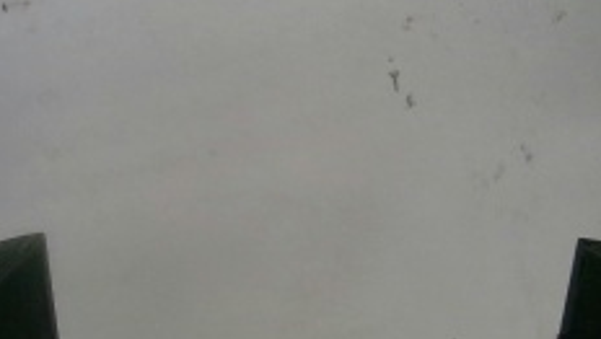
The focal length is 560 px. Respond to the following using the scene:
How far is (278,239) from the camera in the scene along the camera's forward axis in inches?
8.65

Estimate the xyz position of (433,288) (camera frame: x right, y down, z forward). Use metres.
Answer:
(0.054, 0.049, 0.230)

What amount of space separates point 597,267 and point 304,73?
0.475ft

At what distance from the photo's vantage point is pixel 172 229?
0.21 meters

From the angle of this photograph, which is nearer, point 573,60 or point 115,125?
point 115,125

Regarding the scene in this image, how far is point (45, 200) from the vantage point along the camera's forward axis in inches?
8.11

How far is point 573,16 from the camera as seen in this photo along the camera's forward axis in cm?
22.8

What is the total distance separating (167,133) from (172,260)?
4.9 cm

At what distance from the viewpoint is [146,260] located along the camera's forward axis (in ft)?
0.70

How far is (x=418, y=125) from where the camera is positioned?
0.22m

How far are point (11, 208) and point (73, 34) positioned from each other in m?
0.07

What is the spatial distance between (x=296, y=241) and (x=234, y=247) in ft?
0.08

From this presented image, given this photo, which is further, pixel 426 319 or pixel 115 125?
pixel 426 319

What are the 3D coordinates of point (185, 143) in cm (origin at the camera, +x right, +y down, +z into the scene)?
(-4.4, -1.0, 21.1)

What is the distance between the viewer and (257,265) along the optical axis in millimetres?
219

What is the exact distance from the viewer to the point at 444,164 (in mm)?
226

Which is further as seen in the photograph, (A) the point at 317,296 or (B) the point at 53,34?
(A) the point at 317,296

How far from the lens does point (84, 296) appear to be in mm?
211

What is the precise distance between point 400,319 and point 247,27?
0.426 feet

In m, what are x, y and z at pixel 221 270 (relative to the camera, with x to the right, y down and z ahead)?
(-0.031, 0.040, 0.218)

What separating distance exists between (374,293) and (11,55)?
0.17 meters
